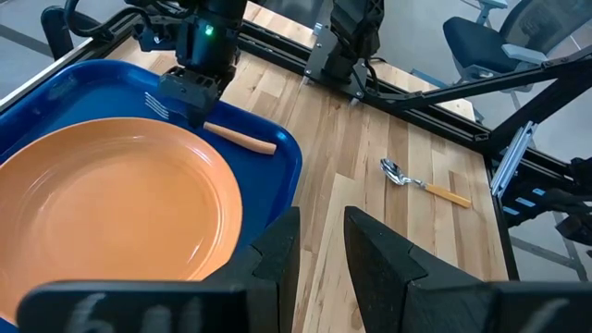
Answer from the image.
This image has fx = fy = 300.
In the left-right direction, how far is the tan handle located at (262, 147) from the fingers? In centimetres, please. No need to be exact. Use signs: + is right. -7
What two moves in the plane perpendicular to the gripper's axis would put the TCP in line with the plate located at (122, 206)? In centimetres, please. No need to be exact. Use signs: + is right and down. (-22, 10)
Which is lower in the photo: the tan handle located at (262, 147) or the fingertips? the fingertips
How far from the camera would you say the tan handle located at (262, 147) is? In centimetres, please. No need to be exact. 46
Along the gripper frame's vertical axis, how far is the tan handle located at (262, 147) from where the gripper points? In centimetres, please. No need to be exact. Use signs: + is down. 7
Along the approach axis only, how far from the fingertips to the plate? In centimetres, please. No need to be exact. 21
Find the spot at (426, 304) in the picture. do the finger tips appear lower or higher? higher
